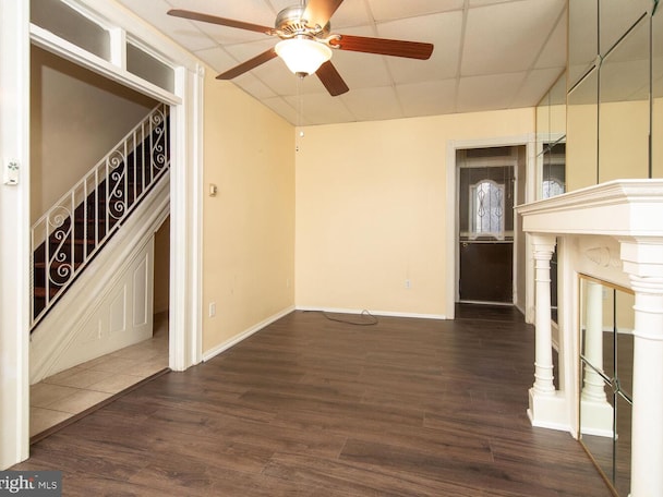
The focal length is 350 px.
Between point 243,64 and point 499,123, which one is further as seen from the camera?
point 499,123

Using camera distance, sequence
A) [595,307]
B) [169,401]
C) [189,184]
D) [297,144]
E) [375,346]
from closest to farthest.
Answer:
1. [595,307]
2. [169,401]
3. [189,184]
4. [375,346]
5. [297,144]

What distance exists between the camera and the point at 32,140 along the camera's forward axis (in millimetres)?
3164

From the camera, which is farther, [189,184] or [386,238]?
[386,238]

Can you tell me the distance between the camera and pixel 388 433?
6.30ft

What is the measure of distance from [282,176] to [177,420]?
3140mm

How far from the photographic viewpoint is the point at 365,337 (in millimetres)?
3655

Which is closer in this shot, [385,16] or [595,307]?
[595,307]

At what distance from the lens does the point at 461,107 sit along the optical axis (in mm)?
4020

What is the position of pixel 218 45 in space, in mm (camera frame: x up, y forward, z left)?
(1537, 2668, 853)

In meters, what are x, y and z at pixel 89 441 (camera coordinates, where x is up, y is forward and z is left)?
(-1.00, 1.81, 1.24)

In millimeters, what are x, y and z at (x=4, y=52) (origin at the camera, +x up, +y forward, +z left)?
(874, 1572, 1458)

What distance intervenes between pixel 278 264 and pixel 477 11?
3.19m

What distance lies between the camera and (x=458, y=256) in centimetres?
556

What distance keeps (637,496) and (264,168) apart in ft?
12.4

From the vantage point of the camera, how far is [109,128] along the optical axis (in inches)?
156

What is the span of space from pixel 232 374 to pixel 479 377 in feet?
6.11

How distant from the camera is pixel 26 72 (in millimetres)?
1667

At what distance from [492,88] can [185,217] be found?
3.12 metres

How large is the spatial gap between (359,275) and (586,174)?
3.01 meters

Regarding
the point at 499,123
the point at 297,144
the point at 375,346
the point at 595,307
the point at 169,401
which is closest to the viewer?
the point at 595,307

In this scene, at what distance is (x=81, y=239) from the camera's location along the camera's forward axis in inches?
132

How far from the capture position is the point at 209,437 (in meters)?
1.87
